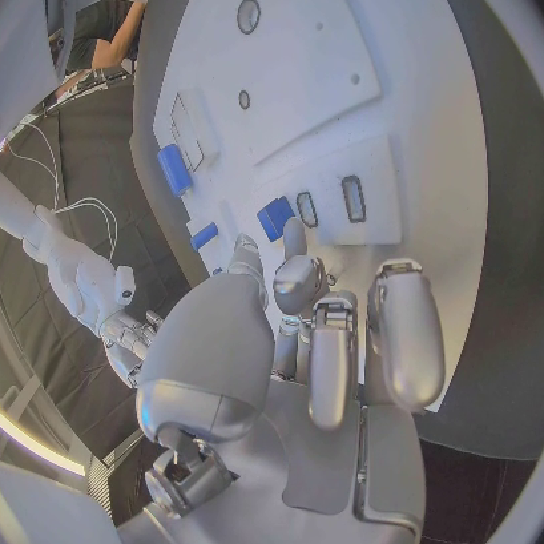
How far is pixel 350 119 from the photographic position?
0.276 ft

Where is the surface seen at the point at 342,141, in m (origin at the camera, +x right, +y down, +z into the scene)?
(0.043, -0.063, 0.094)

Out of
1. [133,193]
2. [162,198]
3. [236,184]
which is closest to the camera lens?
[236,184]

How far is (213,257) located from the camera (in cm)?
29.6

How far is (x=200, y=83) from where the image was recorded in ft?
0.44

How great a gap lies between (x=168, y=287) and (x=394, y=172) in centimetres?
116.0

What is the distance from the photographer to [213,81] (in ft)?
0.41

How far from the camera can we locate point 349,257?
136mm

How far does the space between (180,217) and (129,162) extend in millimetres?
810

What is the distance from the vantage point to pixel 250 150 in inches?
5.48

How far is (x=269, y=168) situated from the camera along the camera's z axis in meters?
0.14

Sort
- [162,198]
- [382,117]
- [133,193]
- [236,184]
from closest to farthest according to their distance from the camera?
[382,117] < [236,184] < [162,198] < [133,193]

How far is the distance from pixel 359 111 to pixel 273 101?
57 mm

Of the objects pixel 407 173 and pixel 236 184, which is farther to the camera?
pixel 236 184

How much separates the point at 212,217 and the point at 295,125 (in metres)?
0.16

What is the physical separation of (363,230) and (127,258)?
109.1cm

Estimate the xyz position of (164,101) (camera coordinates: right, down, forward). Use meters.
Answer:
(-0.159, -0.206, 0.194)

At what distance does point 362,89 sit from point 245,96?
0.09 meters

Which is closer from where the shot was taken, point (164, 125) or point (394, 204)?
point (394, 204)

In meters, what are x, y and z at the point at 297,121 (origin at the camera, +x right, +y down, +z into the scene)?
(0.017, -0.077, 0.100)

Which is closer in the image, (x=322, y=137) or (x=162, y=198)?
(x=322, y=137)

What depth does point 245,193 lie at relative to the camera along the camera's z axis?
0.582 feet

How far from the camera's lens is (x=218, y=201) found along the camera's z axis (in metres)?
0.22
